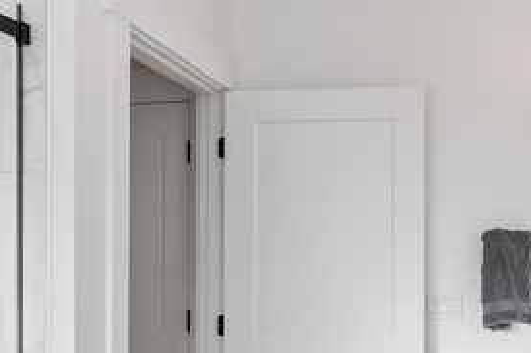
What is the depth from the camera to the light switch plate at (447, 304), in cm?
256.1
